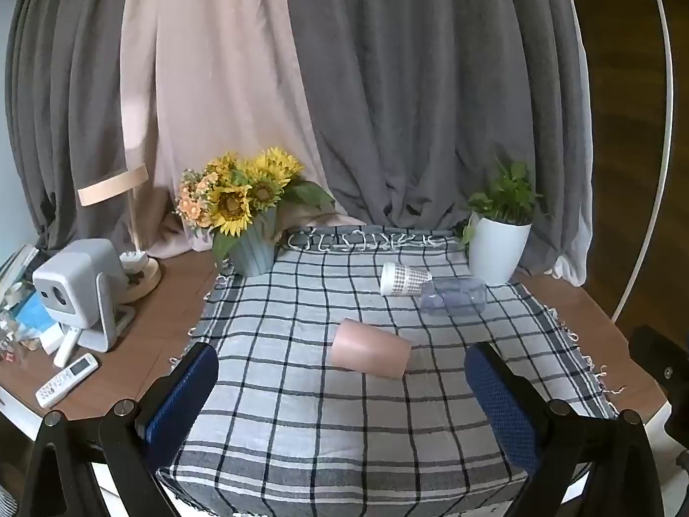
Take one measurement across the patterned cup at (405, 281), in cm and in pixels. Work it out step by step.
Real size ≈ 5.8 cm
Opposite edges: (405, 296), (406, 266)
Size in pixels = √((406 - 405)² + (296 - 266)²) = 30 px
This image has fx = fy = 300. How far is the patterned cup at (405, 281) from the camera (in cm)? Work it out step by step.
Depth = focal length · real size / size in pixels = 300 · 5.8 / 30 = 58.0 cm
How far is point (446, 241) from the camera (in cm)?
75.1
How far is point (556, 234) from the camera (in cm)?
56.7
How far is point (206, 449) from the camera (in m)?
0.295
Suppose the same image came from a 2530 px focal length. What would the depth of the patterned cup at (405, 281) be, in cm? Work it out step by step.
Depth = focal length · real size / size in pixels = 2530 · 5.8 / 30 = 489.1 cm
